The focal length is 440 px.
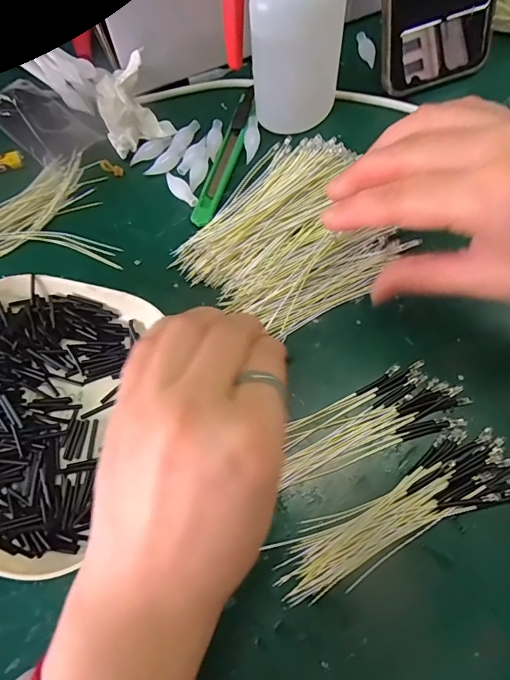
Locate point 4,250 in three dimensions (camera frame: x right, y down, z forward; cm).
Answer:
(-15.7, -5.6, 27.9)

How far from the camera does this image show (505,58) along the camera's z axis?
1.067 feet

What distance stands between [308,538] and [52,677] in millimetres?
112

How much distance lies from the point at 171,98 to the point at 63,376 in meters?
0.218

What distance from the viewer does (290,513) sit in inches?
8.39

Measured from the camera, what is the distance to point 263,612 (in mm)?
198

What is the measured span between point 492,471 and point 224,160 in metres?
0.241

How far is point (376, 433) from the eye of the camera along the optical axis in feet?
0.737

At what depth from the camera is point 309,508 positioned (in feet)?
0.699

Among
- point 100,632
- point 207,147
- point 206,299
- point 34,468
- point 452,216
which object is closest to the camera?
point 100,632

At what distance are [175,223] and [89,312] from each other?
3.17 inches

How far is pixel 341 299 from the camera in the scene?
0.826 feet

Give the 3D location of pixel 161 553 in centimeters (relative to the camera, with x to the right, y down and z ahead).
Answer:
(-3.0, 6.7, 14.0)

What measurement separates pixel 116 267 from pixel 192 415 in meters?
0.166

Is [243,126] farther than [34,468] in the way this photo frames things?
Yes

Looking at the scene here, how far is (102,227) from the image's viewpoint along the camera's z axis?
0.283 metres

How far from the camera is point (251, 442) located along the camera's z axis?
134 mm

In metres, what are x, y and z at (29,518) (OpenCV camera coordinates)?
(-0.107, 0.085, 0.211)

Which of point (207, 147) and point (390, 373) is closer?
point (390, 373)

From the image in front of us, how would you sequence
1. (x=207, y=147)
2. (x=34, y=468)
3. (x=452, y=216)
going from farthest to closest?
(x=207, y=147) > (x=34, y=468) > (x=452, y=216)

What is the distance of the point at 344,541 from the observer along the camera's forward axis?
202 millimetres

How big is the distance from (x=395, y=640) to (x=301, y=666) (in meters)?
0.042

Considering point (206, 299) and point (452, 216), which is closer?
point (452, 216)
